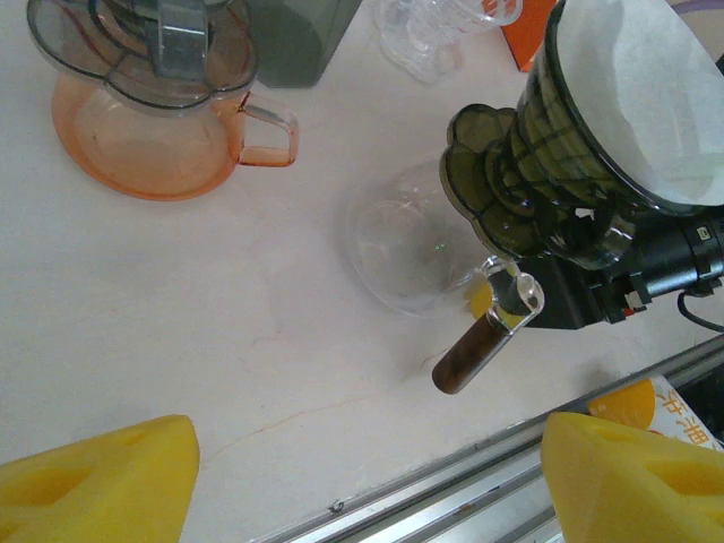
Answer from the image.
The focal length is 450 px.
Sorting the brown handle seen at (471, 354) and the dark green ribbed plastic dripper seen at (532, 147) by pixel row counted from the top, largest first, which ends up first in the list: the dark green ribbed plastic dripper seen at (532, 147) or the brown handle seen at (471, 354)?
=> The brown handle.
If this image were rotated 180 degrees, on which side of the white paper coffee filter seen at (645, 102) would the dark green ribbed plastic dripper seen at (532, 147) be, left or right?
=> Right.
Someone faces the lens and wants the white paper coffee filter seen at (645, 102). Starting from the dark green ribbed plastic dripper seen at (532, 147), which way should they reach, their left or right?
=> Left.
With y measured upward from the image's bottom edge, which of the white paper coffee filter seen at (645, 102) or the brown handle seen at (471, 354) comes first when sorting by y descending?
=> The white paper coffee filter.
